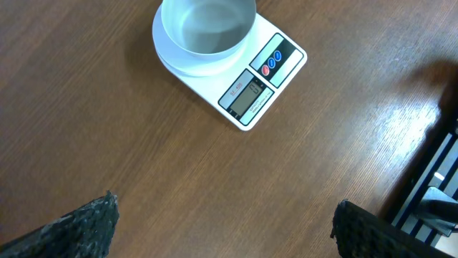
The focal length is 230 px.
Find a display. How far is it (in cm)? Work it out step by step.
Position in the image: (240, 104)
Opposite edges: (235, 111), (257, 85)
Size in the image = √((257 - 235)² + (111 - 85)²) = 34 px
Actual size ≈ 5.1 cm
Depth = focal length × actual size / size in the image = 230 × 5.1 / 34 = 34.5 cm
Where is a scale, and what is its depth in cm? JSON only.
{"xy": [240, 82], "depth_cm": 34.1}
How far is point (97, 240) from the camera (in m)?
0.082
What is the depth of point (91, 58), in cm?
38.0
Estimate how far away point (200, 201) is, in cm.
34.0
